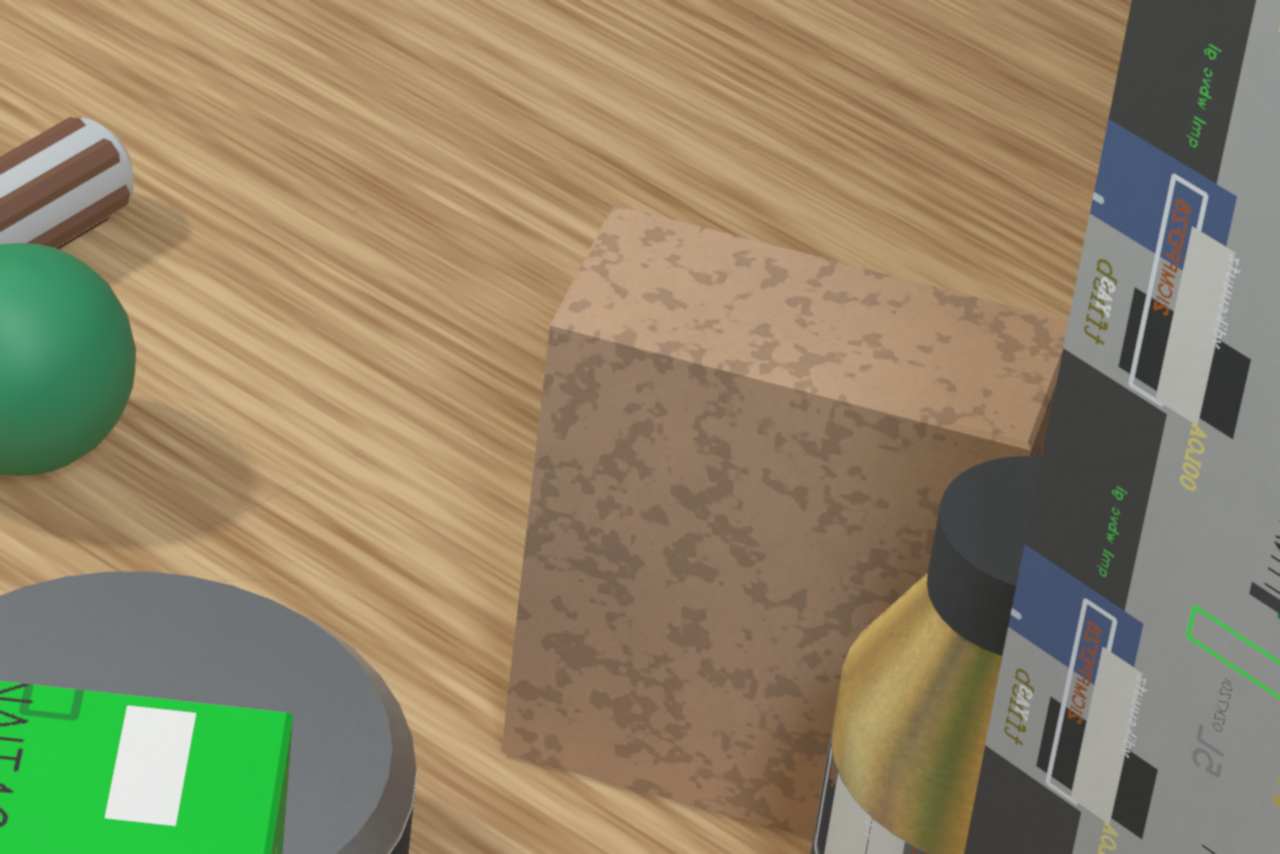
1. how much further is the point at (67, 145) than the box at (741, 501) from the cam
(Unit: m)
0.133 m
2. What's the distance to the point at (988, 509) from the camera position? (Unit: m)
0.692 m
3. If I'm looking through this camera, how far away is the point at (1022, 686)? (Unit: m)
0.641 m
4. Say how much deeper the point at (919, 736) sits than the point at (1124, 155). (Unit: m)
0.106 m
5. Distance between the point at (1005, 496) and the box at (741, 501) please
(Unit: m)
0.073 m
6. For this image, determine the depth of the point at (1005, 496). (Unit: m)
0.695 m
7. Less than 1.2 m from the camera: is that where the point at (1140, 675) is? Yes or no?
Yes
